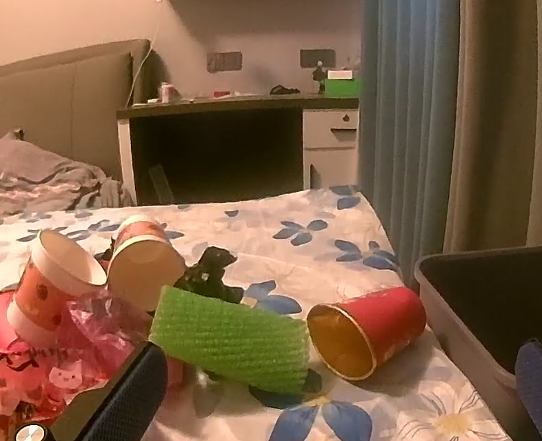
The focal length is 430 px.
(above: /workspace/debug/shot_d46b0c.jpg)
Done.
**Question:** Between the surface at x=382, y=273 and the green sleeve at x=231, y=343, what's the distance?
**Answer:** ~10.3 inches

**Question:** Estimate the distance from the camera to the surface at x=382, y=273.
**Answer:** ~20.0 inches

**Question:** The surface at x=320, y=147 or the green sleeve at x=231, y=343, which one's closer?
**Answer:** the green sleeve at x=231, y=343

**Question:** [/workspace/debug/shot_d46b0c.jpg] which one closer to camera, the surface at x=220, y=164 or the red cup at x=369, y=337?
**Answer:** the red cup at x=369, y=337

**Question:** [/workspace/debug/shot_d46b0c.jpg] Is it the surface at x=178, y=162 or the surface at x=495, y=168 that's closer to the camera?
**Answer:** the surface at x=495, y=168

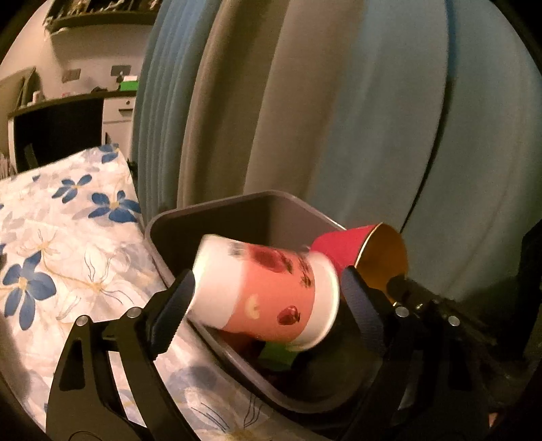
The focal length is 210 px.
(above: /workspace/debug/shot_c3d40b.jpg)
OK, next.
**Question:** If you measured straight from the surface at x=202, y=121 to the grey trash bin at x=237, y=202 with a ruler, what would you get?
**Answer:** ~6.5 inches

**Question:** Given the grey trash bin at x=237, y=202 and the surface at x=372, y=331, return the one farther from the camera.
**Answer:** the grey trash bin at x=237, y=202

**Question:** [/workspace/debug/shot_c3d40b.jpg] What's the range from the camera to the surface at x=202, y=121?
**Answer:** ~12.5 inches

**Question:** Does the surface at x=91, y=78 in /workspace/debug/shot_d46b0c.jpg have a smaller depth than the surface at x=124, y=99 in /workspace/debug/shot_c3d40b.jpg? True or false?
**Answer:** false

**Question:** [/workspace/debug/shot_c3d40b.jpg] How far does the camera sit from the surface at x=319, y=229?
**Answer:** ~12.0 inches

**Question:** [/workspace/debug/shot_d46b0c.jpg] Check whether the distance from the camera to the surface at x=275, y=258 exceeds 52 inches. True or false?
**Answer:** false

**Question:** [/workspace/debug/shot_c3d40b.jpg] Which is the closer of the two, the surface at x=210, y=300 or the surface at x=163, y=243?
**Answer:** the surface at x=210, y=300

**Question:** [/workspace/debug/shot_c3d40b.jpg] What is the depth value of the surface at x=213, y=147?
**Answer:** ~13.9 inches

